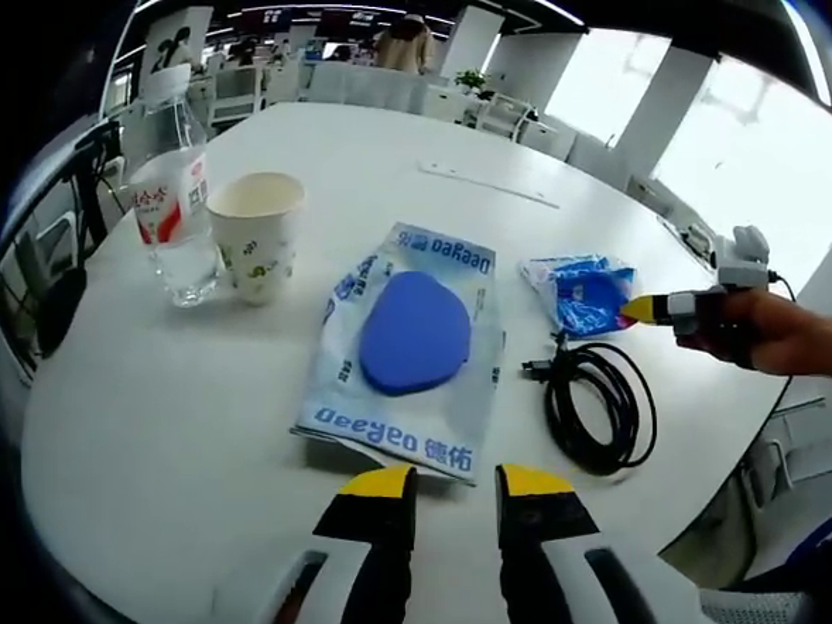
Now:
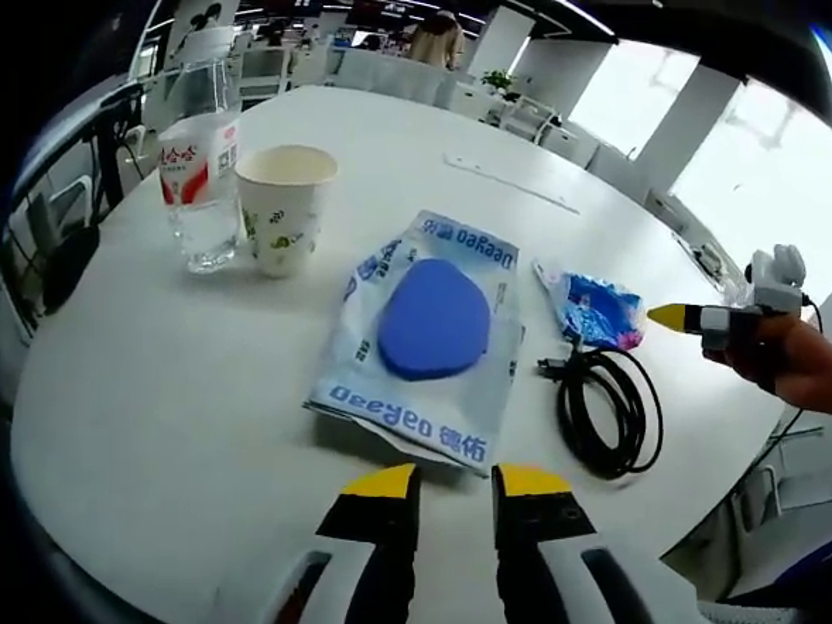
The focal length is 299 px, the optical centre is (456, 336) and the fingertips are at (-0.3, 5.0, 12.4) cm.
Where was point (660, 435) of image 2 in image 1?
[654, 425]
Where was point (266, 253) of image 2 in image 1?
[244, 283]
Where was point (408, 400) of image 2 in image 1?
[392, 416]
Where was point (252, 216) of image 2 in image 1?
[226, 249]
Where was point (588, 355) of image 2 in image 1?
[573, 352]
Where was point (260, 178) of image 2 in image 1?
[230, 212]
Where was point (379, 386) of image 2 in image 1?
[362, 404]
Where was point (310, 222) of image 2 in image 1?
[282, 249]
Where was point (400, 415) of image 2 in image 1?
[384, 432]
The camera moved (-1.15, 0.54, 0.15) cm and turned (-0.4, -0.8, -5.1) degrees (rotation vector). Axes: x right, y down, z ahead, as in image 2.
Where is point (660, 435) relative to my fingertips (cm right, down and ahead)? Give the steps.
In image 1: (654, 425)
Lens distortion: too large to triangulate
Depth ≈ 20.4 cm
Right of the camera ≈ 17.6 cm
Down from the camera ≈ 8.6 cm
Offset = (right, down, depth) − fingertips = (17.6, 8.6, 20.4) − (-0.3, 5.0, 12.4) = (17.9, 3.6, 8.0) cm
Between the fingers? no
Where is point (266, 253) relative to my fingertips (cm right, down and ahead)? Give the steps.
In image 1: (244, 283)
Lens distortion: too large to triangulate
Depth ≈ 16.5 cm
Right of the camera ≈ -12.7 cm
Down from the camera ≈ -5.6 cm
Offset = (right, down, depth) − fingertips = (-12.7, -5.6, 16.5) − (-0.3, 5.0, 12.4) = (-12.4, -10.6, 4.1) cm
Between the fingers? no
